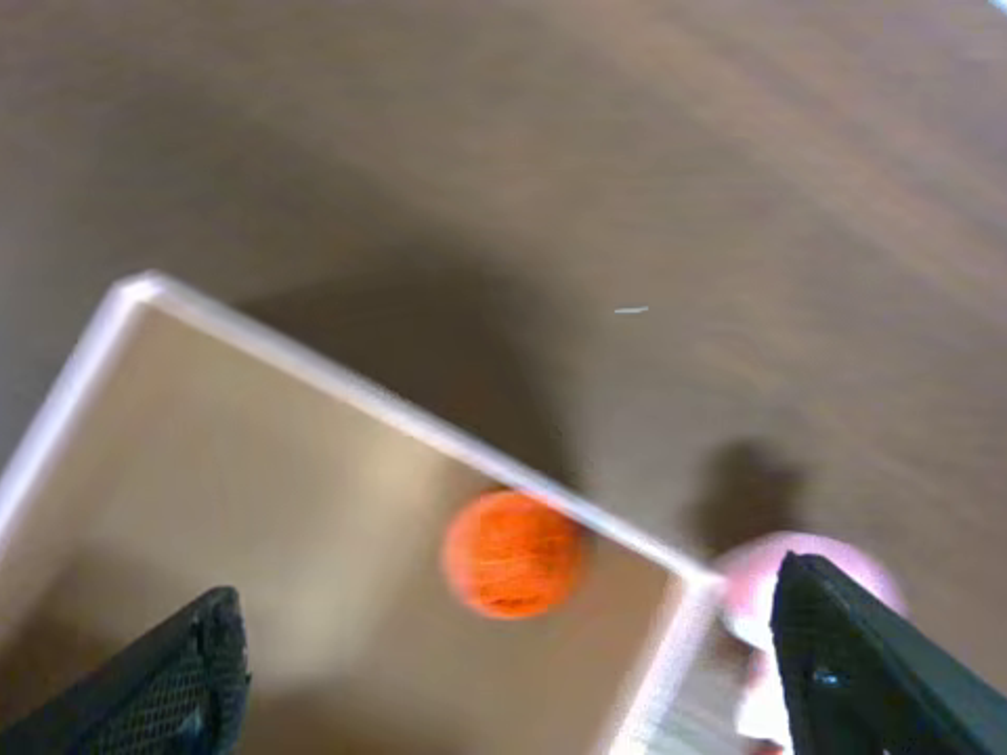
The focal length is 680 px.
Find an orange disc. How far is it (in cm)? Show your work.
Pixel: (510, 544)
Edges: (511, 491), (511, 617)
Apparent size = 617 − 491 = 126 px
Actual size ≈ 5.1 cm
Depth = focal length × actual size / apparent size = 680 × 5.1 / 126 = 27.5 cm
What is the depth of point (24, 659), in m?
0.261
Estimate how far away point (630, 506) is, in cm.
31.2
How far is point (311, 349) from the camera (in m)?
0.283
